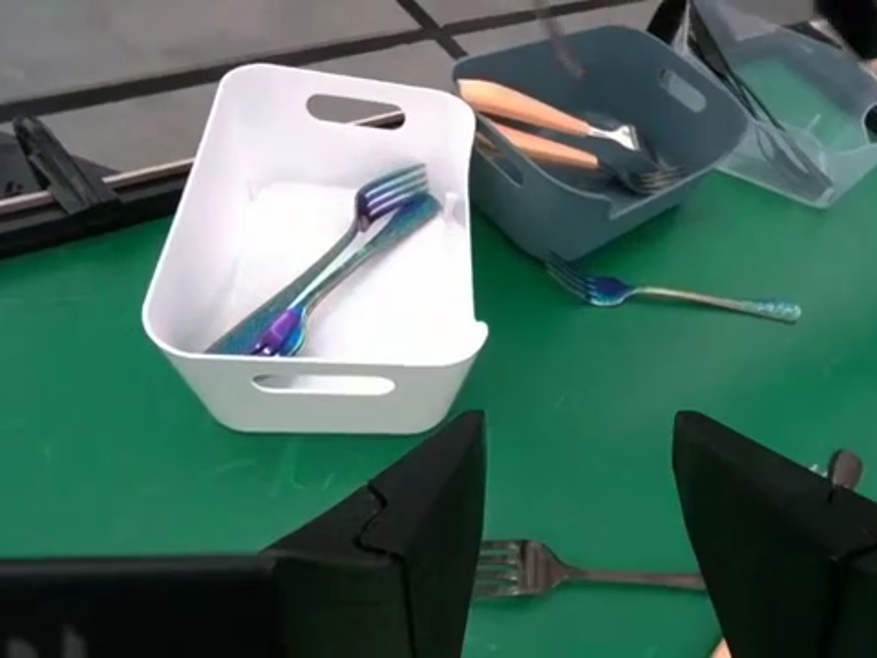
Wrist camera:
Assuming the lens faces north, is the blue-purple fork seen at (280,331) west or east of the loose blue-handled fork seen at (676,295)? west
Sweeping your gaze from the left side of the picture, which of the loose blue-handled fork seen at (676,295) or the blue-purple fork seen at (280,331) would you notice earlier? the blue-purple fork
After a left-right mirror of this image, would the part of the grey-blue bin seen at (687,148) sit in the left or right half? left
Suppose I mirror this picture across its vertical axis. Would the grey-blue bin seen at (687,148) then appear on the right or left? left
